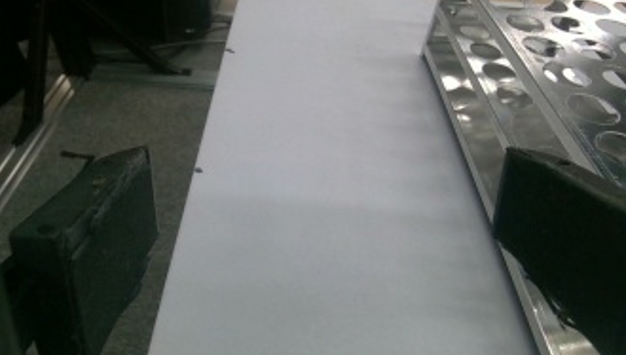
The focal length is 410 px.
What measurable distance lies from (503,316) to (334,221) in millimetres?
85

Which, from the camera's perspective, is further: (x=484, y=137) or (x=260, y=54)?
(x=260, y=54)

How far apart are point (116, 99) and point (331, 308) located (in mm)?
1308

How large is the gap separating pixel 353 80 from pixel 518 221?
21.5 centimetres

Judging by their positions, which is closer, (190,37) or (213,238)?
(213,238)

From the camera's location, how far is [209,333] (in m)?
0.17

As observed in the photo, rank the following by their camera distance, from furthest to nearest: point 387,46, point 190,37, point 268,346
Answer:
1. point 190,37
2. point 387,46
3. point 268,346

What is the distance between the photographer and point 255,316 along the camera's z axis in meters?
0.17

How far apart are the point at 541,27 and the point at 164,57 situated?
4.500ft

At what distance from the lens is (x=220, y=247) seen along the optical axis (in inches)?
7.61

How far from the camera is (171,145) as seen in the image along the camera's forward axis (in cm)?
116.4

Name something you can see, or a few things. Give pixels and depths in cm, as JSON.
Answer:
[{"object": "metal rack", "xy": [564, 56], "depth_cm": 19.6}]

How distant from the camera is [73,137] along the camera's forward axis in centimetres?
114.7

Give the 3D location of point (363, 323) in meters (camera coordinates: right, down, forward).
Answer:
(0.021, 0.061, 0.177)

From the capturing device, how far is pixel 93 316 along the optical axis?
0.222 ft

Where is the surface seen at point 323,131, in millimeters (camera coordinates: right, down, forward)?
(6, -28, 256)

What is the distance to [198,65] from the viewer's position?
1.43 m

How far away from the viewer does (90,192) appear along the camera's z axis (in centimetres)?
7.2
